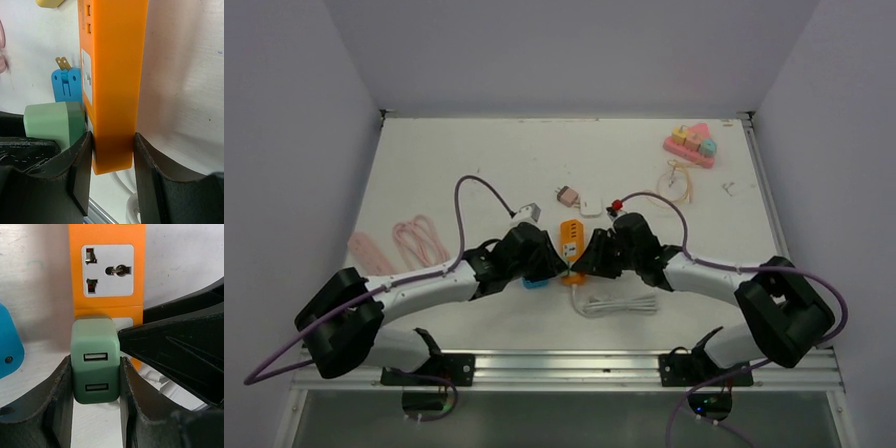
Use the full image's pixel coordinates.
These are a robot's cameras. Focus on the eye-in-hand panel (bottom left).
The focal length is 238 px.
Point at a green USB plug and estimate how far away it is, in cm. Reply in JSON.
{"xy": [95, 359], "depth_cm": 12.4}
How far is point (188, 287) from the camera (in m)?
0.293
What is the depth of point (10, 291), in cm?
17.3
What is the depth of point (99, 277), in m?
0.154
